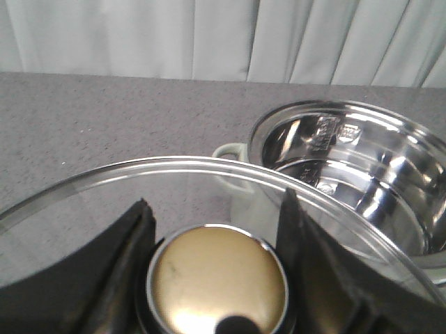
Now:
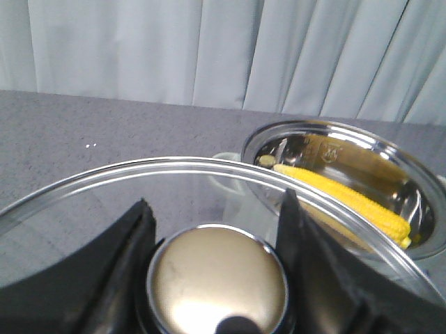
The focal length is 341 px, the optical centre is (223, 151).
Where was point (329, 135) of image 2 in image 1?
[347, 115]
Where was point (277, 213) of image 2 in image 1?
hidden
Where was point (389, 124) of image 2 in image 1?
[407, 89]
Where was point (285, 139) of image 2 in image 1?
[297, 121]
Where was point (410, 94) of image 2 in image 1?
[429, 56]
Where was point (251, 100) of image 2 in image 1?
[256, 70]
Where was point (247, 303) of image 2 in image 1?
moved
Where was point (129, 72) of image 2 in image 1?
[121, 46]
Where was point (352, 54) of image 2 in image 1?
[368, 15]
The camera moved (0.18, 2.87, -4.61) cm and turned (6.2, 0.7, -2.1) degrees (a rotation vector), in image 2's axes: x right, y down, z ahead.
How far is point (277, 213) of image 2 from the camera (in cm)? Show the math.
In image 1: hidden, so can't triangulate
Depth by eye ~ 25.9 cm
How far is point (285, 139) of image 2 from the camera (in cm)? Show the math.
In image 1: (297, 121)
Lens distortion: small
Without the rotation = (297, 121) rotated by (-6.2, -0.7, 2.1) degrees = (293, 161)
Disparity in y = 161 - 139 = 22 px
Pixels from centre = 161 - 151 = 10 px
Depth = (focal length * move down - pixels from centre * move ahead) / disparity = (341 * 2.87 - 10 * (-4.61)) / 22 = (978.67 - (-46.1)) / 22 = 1024.77 / 22 = 46.6 cm
